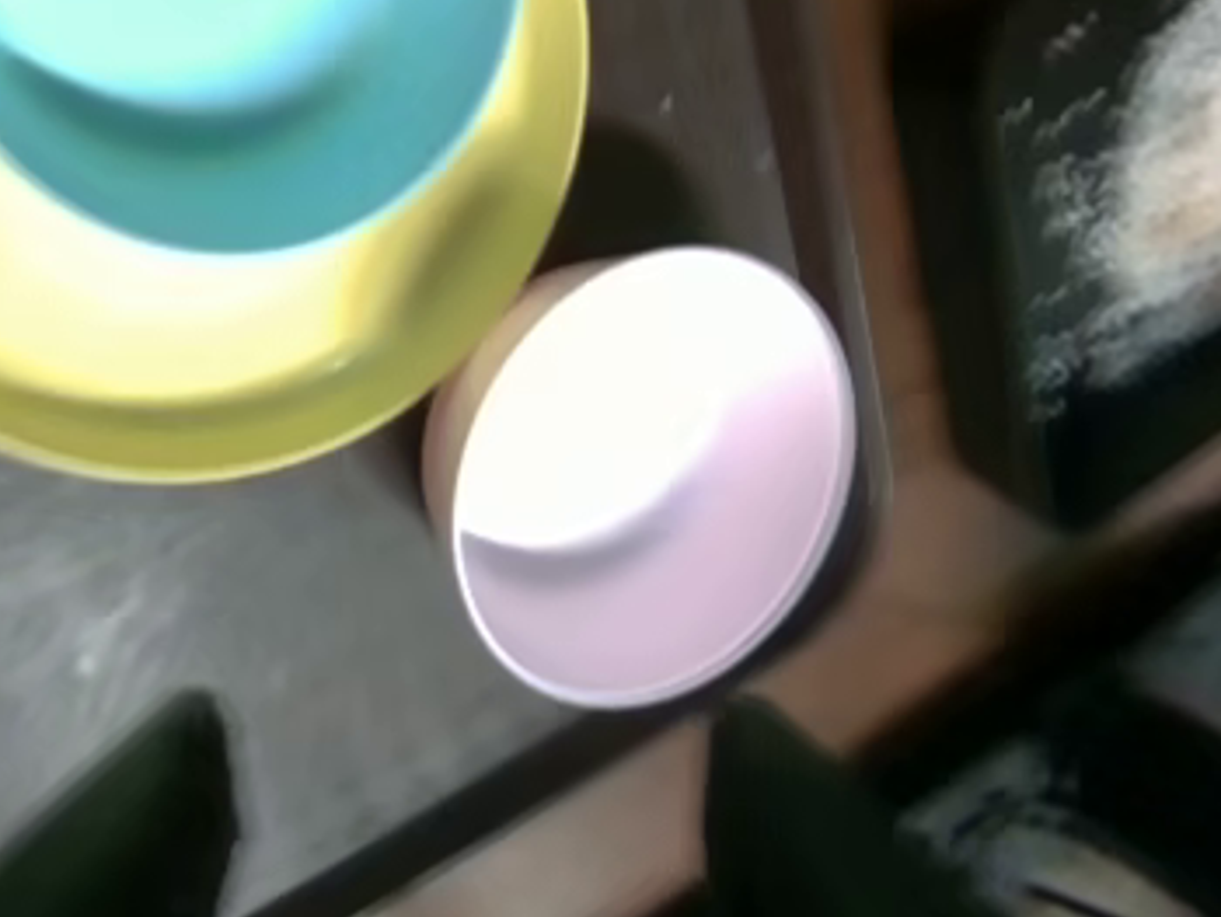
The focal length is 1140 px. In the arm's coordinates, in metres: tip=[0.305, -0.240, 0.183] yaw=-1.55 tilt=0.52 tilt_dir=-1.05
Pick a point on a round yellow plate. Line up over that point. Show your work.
Round yellow plate: at (141, 364)
Where the gripper would land: (85, 341)
Gap right in the picture ≈ 0.012 m
Gap up in the picture ≈ -0.007 m
Picture right, in the arm's axes = (cos(yaw), sin(yaw)) = (cos(-1.55), sin(-1.55)) = (0.021, -1.000)
Picture up, in the arm's axes = (-sin(yaw), cos(yaw)) = (1.000, 0.021)
Move = gap right · picture right + gap up · picture up = 0.012 · (0.021, -1.000) + (-0.007) · (1.000, 0.021) = (-0.007, -0.012) m
New position = tip + move = (0.305, -0.240) + (-0.007, -0.012) = (0.298, -0.252) m
Distance to move = √((-0.007)² + (-0.012)²) = 0.014 m
Already lined up (within 0.02 m)? 0.014 < 0.02, so yes
